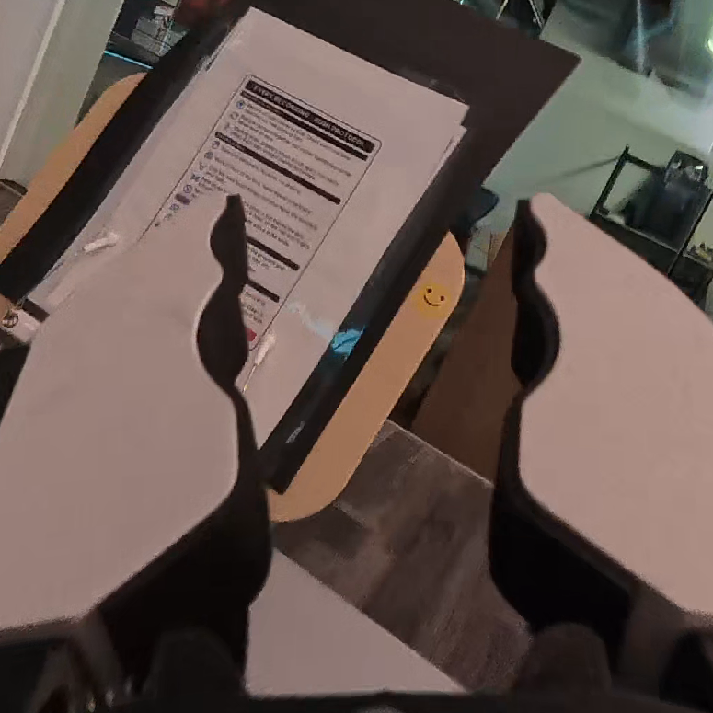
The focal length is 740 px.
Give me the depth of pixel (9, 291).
0.573 meters
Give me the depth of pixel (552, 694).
0.058 meters
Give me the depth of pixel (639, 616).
0.067 meters
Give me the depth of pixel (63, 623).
0.068 meters
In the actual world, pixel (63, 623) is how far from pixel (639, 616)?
0.049 meters
